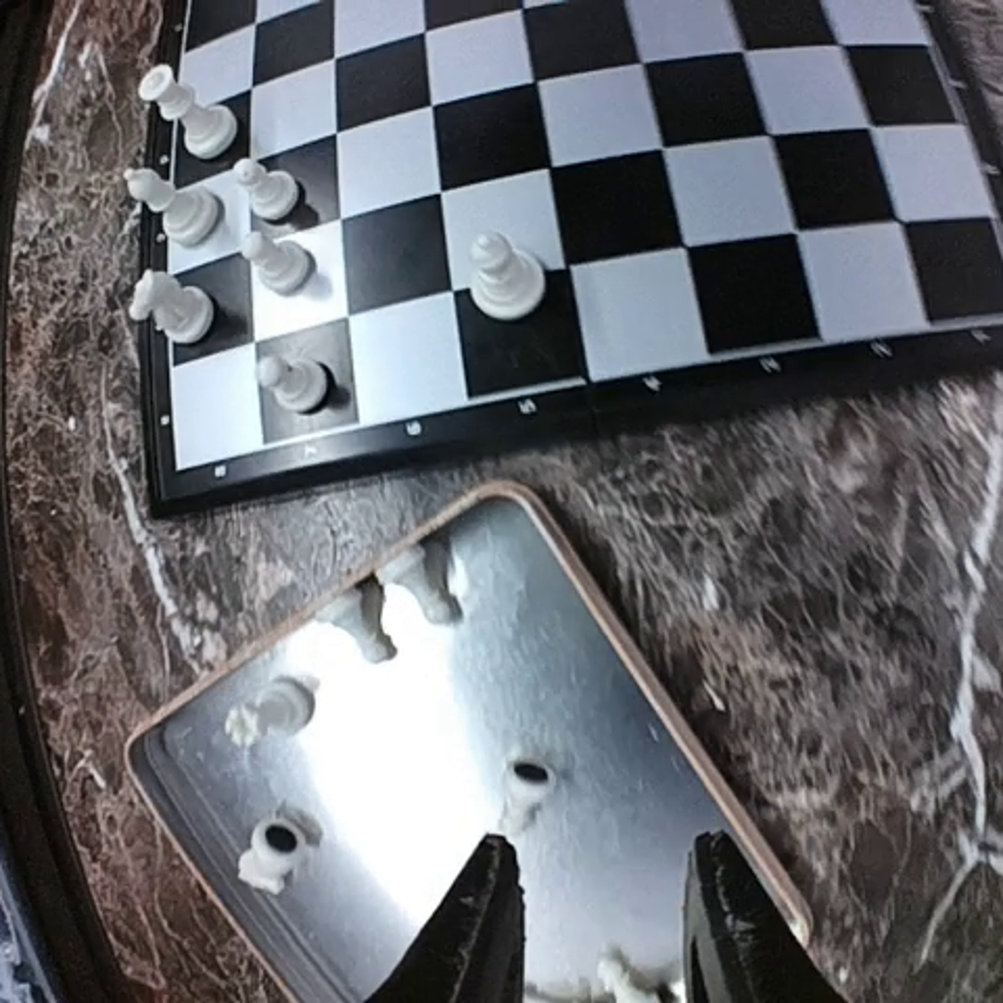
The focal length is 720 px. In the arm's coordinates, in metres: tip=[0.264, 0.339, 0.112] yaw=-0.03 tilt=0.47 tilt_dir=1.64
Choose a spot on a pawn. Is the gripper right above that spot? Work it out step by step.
Pawn: at (510, 281)
Going straight down, the gripper lands at: (623, 696)
Error right in the picture ≈ -0.028 m
Error up in the picture ≈ 0.111 m
Picture right, in the arm's axes = (cos(yaw), sin(yaw)) = (cos(-0.03), sin(-0.03)) = (1.000, -0.030)
Picture up, in the arm's axes = (-sin(yaw), cos(yaw)) = (0.030, 1.000)
Move = error right · picture right + error up · picture up = -0.028 · (1.000, -0.030) + 0.111 · (0.030, 1.000) = (-0.025, 0.112) m
Target = tip + move = (0.264, 0.339) + (-0.025, 0.112) = (0.239, 0.451) m
Length of the move = √((-0.025)² + 0.112²) = 0.115 m
Lined up (within 0.02 m)? 0.115 ≥ 0.02, so no
